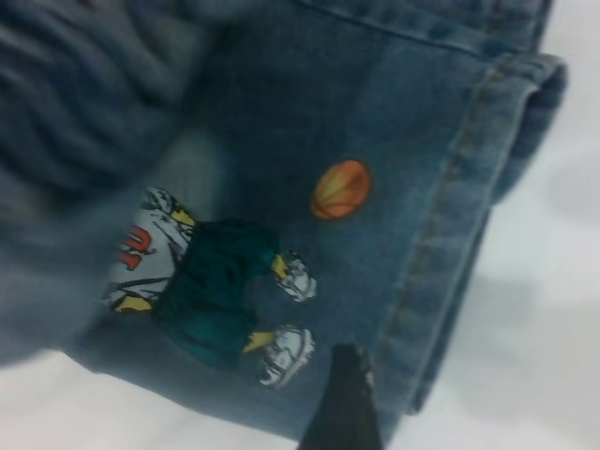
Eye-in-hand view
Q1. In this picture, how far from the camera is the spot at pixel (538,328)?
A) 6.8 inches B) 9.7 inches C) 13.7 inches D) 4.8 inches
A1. B)

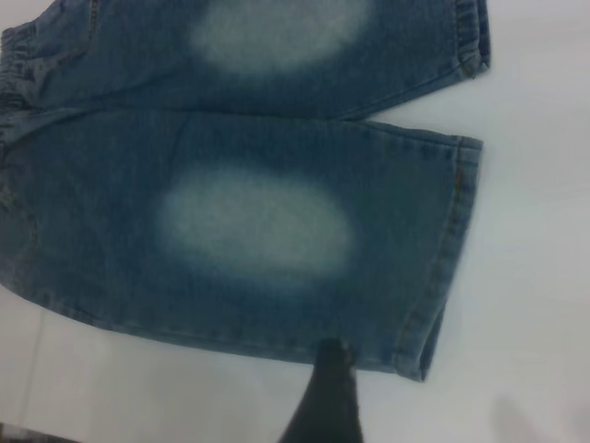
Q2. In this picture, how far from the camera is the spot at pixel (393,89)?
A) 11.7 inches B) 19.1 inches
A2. B)

